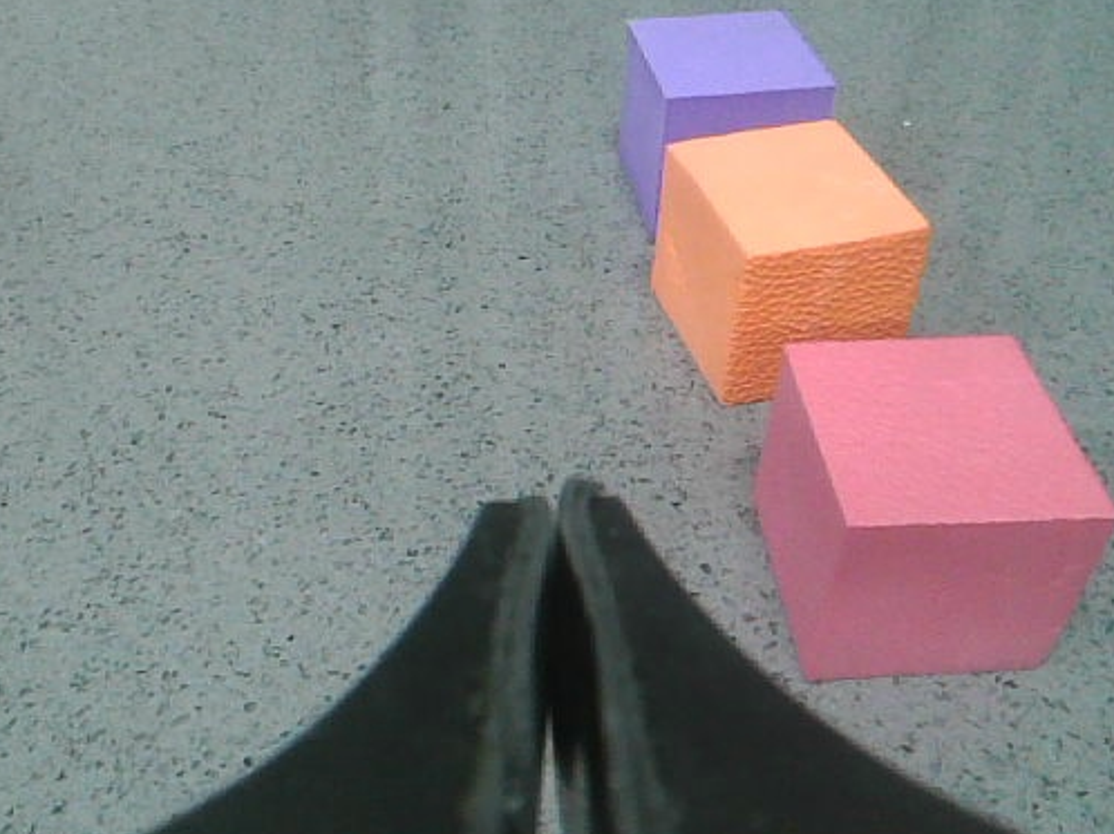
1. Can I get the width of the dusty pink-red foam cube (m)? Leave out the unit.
0.085
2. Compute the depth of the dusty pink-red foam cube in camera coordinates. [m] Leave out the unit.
0.234
